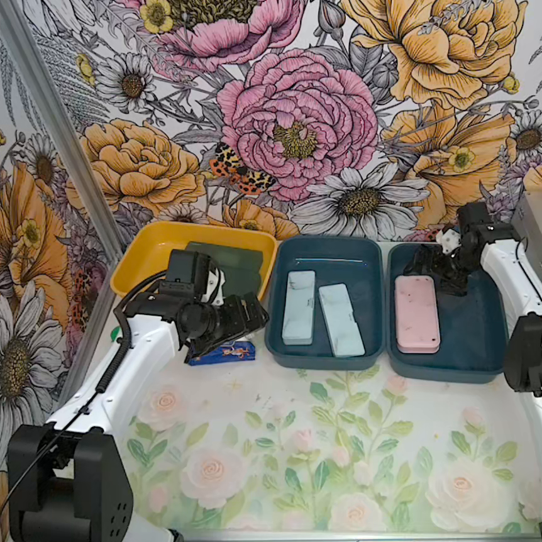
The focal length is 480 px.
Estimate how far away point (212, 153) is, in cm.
106.4
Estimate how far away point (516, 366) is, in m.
0.725
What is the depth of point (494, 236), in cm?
84.6
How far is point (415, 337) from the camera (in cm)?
103.3
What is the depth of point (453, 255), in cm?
98.0
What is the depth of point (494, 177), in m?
1.120
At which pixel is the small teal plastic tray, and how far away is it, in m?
(292, 253), 1.134 m
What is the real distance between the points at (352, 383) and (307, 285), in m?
0.260
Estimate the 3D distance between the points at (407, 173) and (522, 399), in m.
0.591
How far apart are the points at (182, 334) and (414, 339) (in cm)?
55.5
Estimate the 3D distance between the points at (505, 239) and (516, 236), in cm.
2.3
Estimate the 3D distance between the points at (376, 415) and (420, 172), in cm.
55.8
